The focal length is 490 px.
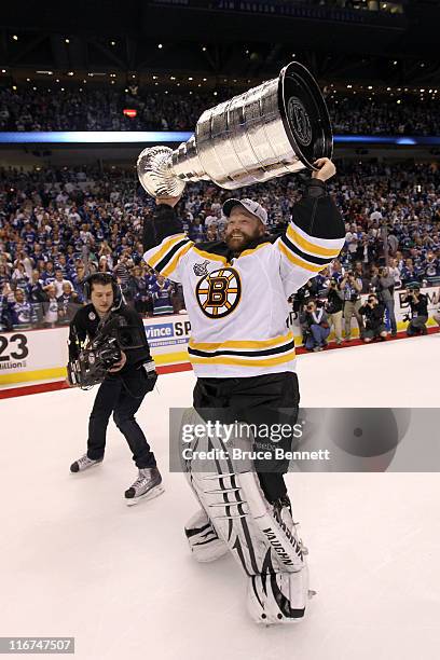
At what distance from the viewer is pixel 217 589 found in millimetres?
2264

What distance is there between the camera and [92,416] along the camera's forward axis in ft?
11.6

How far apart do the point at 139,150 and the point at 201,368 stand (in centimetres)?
1696

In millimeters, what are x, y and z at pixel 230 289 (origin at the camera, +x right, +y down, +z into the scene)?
(41, -162, 1961)

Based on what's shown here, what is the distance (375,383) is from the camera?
567cm

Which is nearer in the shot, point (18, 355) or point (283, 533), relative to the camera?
point (283, 533)

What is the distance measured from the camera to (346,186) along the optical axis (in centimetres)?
1883

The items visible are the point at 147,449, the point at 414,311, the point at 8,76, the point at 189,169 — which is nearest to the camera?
the point at 189,169

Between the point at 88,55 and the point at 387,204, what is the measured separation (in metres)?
12.0

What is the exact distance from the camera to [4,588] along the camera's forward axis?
2393mm

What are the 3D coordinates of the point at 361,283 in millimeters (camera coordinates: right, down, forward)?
(2760, -913, 9531)

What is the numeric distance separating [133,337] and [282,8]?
50.1ft

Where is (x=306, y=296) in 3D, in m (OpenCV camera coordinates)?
(1.54, -0.60, 8.68)

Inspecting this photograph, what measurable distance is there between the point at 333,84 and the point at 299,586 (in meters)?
22.8

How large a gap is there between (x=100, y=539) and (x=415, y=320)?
25.0ft

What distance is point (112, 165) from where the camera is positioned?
1889cm

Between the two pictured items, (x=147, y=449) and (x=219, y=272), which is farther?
(x=147, y=449)

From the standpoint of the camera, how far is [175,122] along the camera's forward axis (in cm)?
1800

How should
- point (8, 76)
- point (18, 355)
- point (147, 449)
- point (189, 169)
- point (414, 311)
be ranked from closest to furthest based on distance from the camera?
point (189, 169) → point (147, 449) → point (18, 355) → point (414, 311) → point (8, 76)

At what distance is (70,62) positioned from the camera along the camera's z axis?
56.8 feet

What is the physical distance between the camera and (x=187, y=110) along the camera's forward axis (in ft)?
62.1

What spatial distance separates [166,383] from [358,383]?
2417 mm

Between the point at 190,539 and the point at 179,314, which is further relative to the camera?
the point at 179,314
